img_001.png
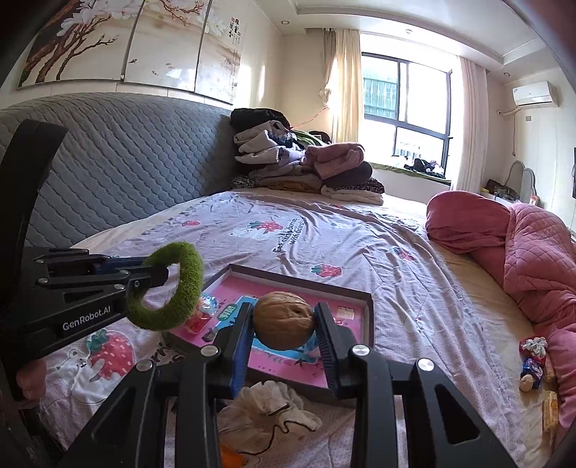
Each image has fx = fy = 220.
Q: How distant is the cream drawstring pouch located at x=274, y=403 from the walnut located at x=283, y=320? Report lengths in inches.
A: 5.3 in or so.
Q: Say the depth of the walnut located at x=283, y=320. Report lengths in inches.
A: About 4.0 in.
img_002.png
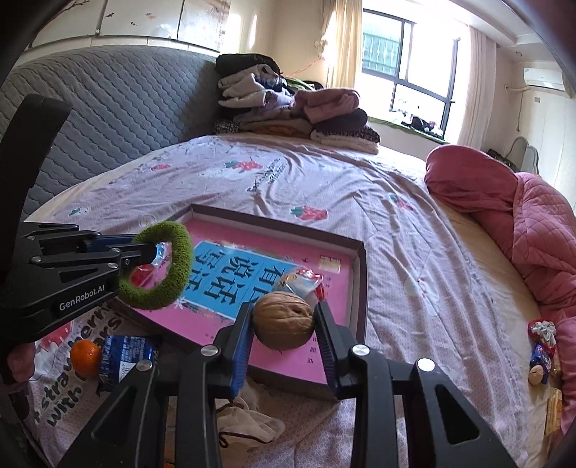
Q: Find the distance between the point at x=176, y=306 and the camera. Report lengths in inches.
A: Looks like 8.8 in.
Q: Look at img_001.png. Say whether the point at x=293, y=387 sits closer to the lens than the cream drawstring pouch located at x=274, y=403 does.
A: nope
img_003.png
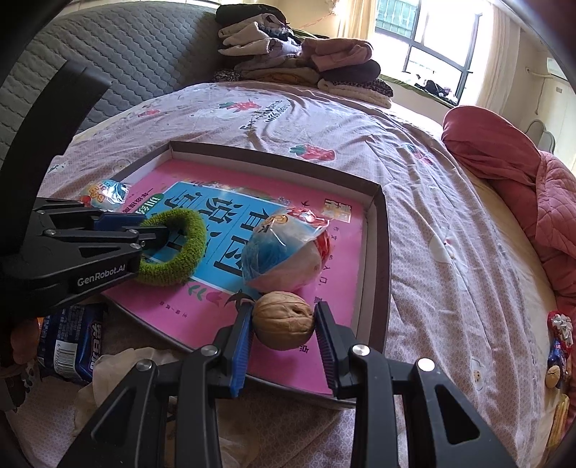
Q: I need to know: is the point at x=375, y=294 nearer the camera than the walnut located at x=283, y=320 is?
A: nope
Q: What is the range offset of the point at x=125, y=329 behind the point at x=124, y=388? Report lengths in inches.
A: Around 2.9 in, I think.
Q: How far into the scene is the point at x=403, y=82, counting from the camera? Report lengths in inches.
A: Depth: 67.2 in.
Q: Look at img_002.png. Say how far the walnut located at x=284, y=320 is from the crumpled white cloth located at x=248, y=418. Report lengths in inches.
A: About 3.1 in.
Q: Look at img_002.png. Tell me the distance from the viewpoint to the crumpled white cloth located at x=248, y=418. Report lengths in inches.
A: 4.4 in or so.
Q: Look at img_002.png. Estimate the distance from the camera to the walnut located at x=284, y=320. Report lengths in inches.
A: Estimated at 3.9 in.
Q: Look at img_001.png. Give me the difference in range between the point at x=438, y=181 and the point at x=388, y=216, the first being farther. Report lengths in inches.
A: The point at x=438, y=181 sits 52.6 in further back.
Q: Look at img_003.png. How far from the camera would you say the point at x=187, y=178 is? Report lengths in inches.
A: Somewhere near 9.9 in.
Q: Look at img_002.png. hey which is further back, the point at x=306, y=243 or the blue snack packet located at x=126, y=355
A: The point at x=306, y=243, it's more distant.
